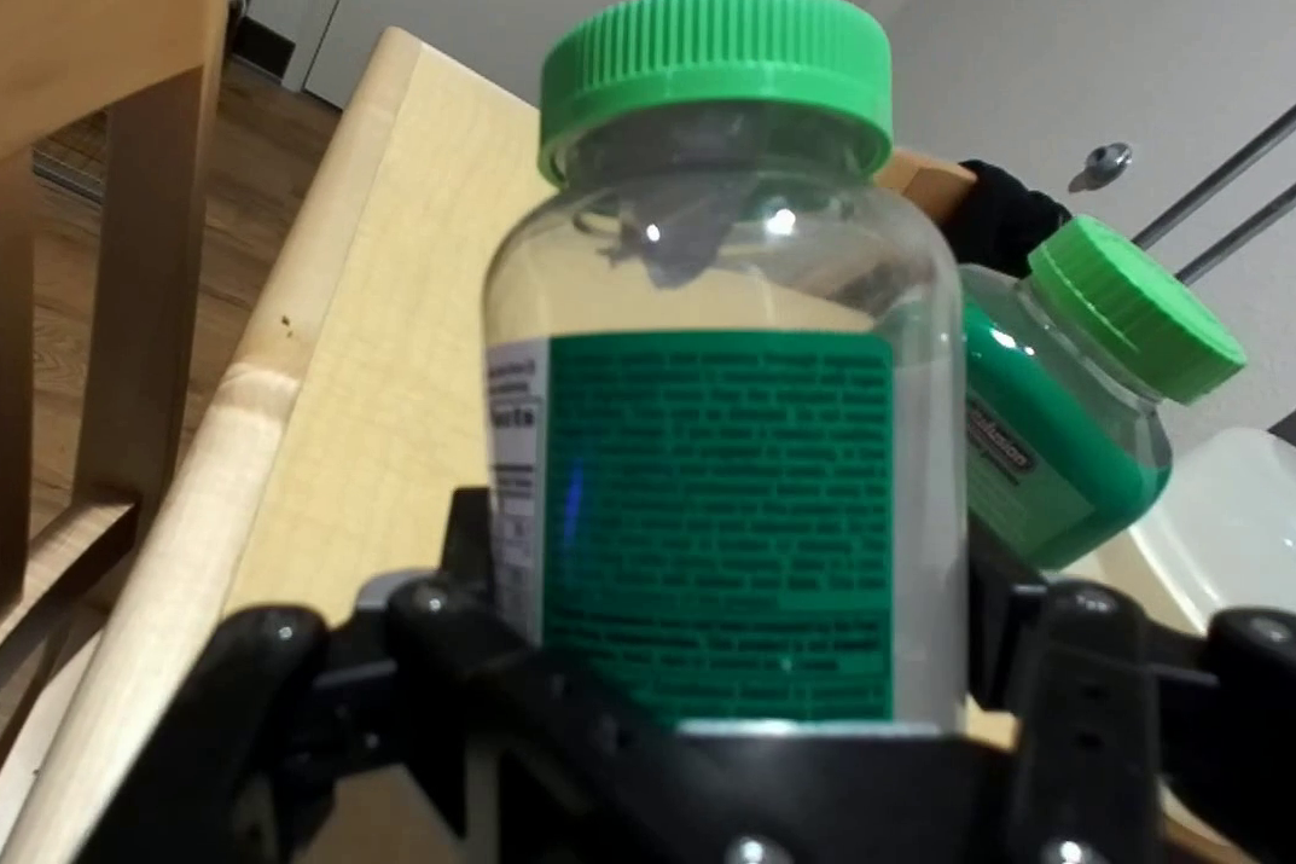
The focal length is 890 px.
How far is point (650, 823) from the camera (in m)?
0.073
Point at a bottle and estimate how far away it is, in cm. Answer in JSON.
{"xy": [726, 366], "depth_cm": 11.3}
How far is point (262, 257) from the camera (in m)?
1.712
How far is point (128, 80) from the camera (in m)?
0.307
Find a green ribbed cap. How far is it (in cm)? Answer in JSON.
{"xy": [673, 50], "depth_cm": 12.5}
